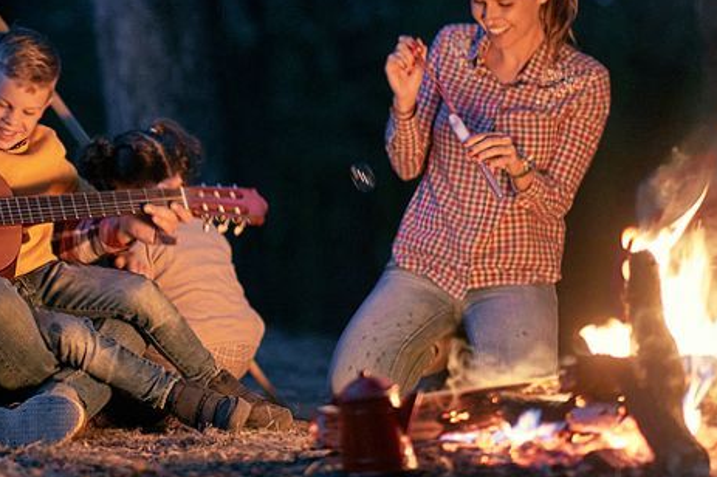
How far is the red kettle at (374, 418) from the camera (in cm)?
444.9
